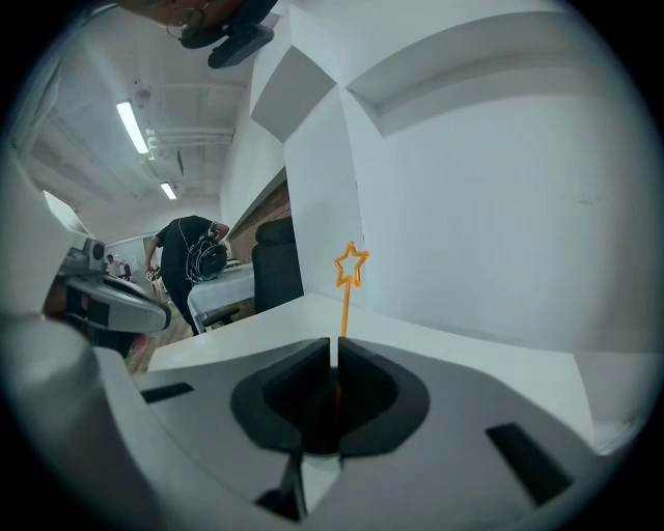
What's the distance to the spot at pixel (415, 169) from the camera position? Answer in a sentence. Relative to the camera, the spot at pixel (415, 169) sits at a depth of 16.4 inches.
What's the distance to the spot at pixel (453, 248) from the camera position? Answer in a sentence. Relative to the camera, the spot at pixel (453, 248) sits at a depth of 15.3 inches.
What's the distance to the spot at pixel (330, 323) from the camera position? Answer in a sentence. Relative to the camera, the spot at pixel (330, 323) sits at a depth of 16.1 inches.
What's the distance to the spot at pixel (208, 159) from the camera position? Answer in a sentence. Relative to the camera, the spot at pixel (208, 159) sits at a depth of 92.8 inches.
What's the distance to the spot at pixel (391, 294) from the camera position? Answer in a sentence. Relative to the camera, the spot at pixel (391, 294) sits at a depth of 20.0 inches.
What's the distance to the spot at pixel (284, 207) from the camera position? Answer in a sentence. Relative to the camera, the spot at pixel (284, 207) sits at a depth of 44.9 inches.
